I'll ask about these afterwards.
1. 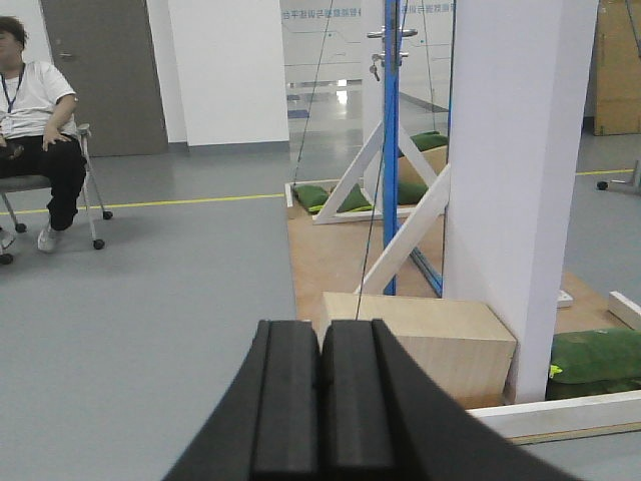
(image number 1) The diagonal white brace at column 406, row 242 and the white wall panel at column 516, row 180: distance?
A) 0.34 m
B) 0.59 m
B
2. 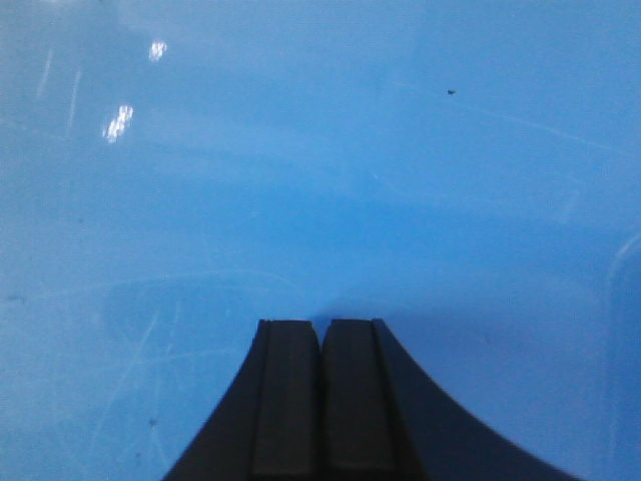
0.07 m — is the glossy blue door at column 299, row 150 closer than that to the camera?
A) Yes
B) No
B
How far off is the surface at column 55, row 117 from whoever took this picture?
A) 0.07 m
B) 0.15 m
B
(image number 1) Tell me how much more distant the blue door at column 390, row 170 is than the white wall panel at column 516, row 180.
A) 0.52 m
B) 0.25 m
A
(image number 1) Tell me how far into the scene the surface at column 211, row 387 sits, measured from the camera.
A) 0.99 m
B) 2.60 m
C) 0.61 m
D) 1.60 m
D
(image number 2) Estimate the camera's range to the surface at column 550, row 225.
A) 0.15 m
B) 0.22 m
A
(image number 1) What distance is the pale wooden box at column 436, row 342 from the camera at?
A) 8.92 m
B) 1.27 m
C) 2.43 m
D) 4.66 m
B
